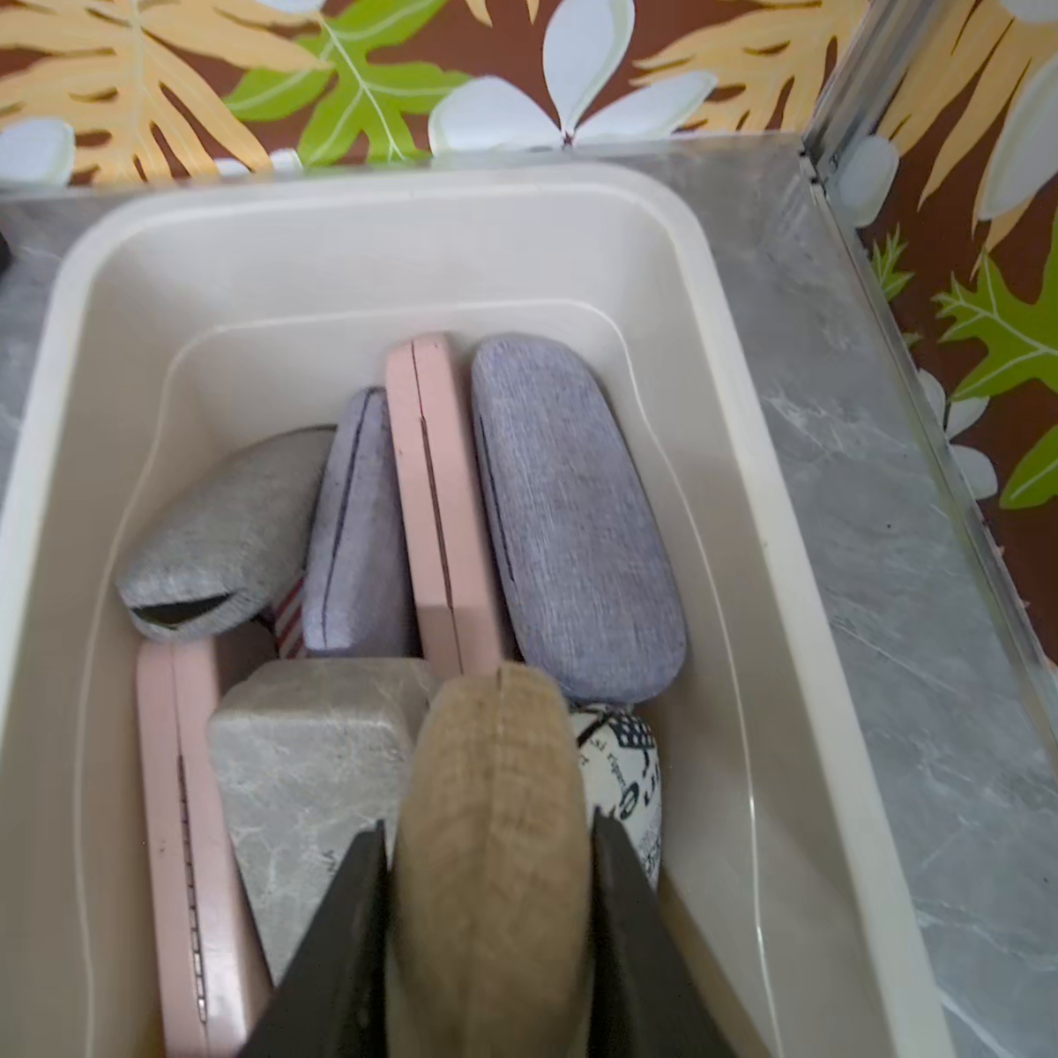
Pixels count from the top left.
Q: check: width of the grey felt case seen at x=577, y=545 < 5 inches?
A: Yes.
Q: Report the longest visible dimension of the grey felt case seen at x=577, y=545.
A: 5.9 inches.
Q: Distance of the pink case seen at x=454, y=582 from the lens?
A: 8.7 inches.
Q: How far apart are the pink case seen at x=454, y=582 and the grey felt case seen at x=577, y=545 in real space, point to point?
A: 1.8 inches.
Q: What's the camera depth reading for the grey felt case seen at x=577, y=545?
A: 8.2 inches.
